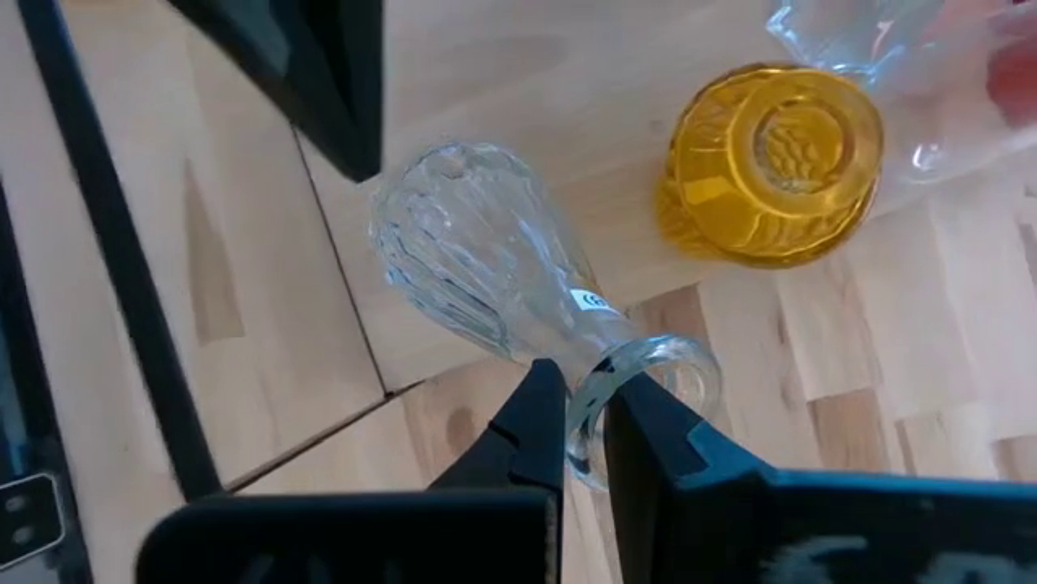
Question: How wide does the hand have to open to take the yellow vase, in cm? Just the number.
Answer: 6.5

